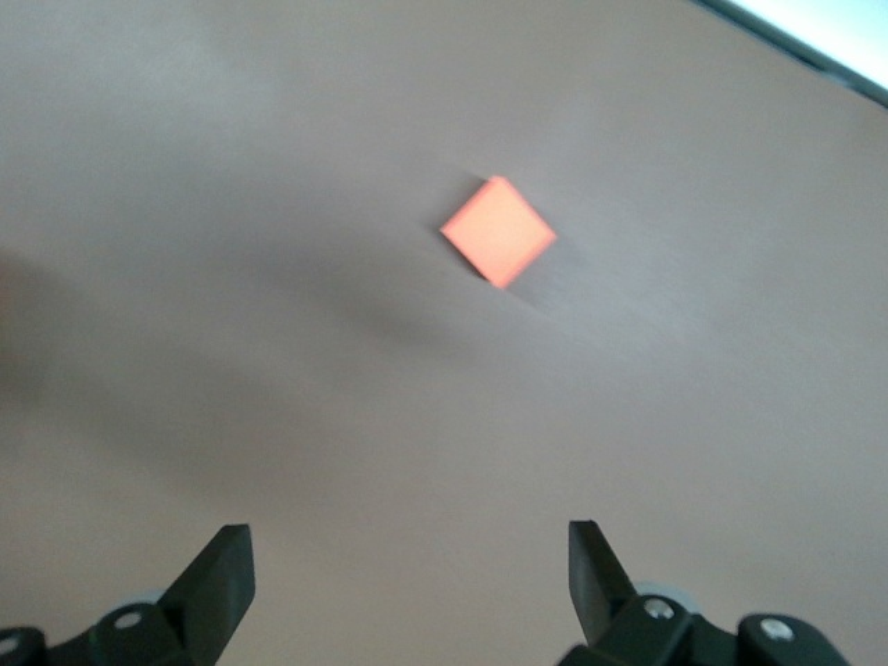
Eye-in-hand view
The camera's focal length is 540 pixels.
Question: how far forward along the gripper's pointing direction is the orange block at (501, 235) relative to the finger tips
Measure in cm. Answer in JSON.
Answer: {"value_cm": 25.9}

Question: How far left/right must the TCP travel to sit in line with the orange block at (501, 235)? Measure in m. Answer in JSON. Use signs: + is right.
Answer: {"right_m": 0.054}

